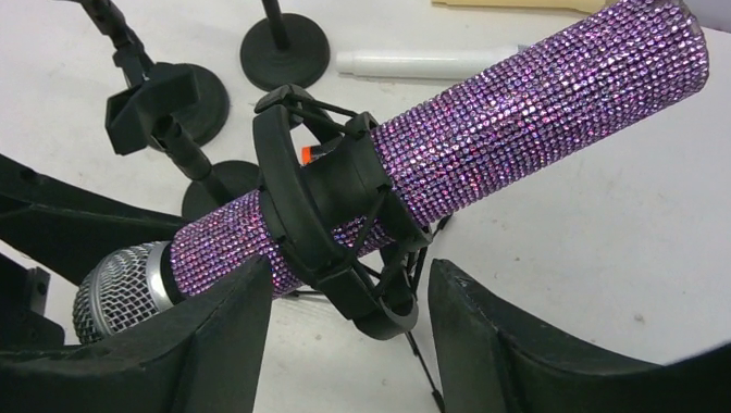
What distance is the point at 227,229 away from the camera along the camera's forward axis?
6.70 inches

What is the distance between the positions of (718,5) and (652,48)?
58.2 centimetres

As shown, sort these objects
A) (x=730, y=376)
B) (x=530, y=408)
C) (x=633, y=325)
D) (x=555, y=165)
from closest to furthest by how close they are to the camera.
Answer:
1. (x=730, y=376)
2. (x=530, y=408)
3. (x=633, y=325)
4. (x=555, y=165)

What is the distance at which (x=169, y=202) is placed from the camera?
525 millimetres

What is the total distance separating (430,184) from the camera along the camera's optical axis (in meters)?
0.152

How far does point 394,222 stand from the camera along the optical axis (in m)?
0.156

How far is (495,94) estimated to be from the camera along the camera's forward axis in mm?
148

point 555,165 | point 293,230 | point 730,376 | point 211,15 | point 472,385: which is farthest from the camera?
point 211,15

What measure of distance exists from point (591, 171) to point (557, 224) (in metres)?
0.077

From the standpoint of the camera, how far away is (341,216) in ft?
0.517

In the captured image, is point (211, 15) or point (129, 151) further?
point (211, 15)

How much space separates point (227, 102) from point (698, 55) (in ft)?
1.653

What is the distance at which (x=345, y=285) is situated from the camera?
0.154 metres

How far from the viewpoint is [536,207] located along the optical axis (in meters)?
0.515

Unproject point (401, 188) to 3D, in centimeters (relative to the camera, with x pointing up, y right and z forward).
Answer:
(0.6, 1.2, 15.3)

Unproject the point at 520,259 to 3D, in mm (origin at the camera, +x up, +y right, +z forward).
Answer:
(-55, 162, 497)

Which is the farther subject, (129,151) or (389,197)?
(129,151)

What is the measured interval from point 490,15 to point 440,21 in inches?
2.52

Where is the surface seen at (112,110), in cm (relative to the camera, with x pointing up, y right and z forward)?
(5.8, -15.4, 28.2)

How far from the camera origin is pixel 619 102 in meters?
0.143

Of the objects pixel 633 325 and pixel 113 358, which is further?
pixel 633 325

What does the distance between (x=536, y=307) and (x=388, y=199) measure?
384 millimetres

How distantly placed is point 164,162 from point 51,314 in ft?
0.654
